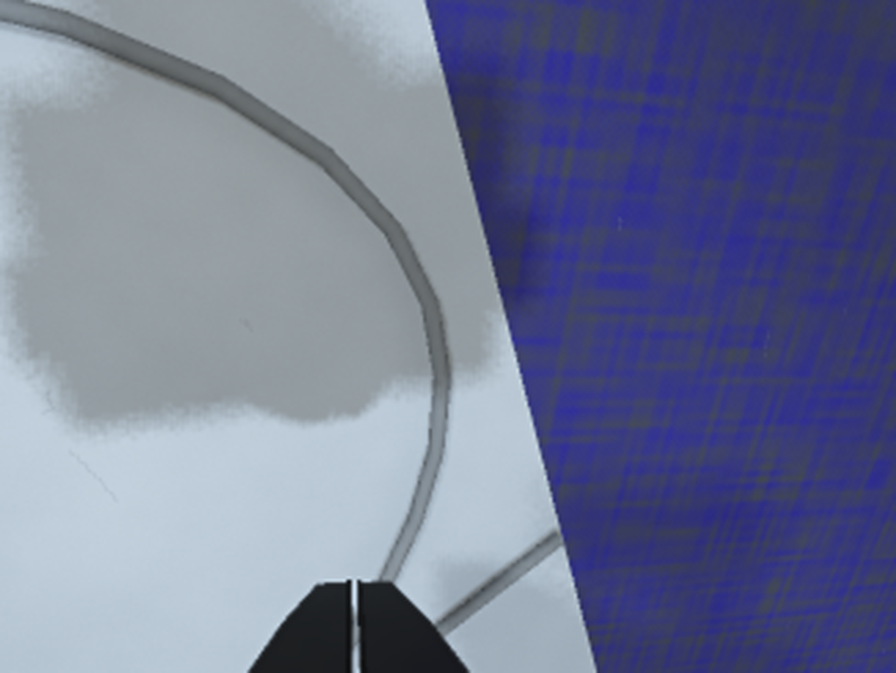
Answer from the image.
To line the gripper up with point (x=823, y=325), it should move 138 mm to the right and 34 mm up.
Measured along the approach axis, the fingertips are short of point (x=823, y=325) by 84 mm.
